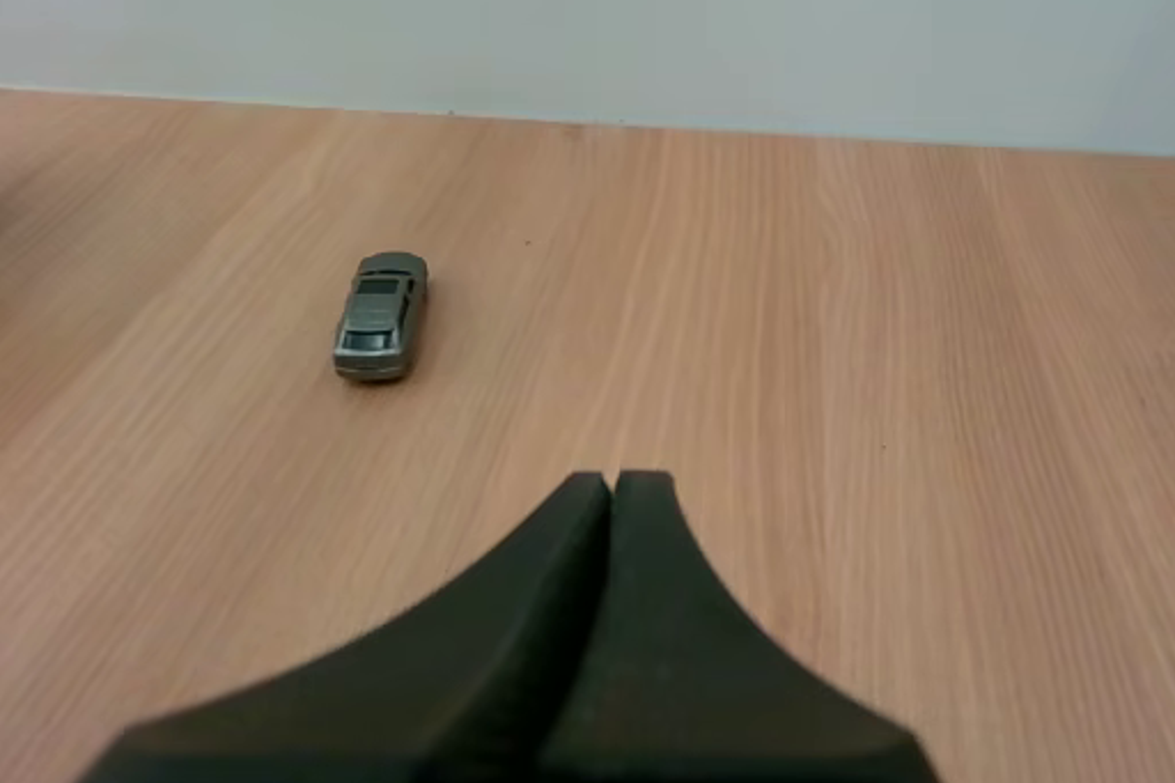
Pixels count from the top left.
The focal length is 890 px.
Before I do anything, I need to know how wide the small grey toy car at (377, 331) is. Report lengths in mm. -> 26 mm
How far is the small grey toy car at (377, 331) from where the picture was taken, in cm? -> 31.1 cm
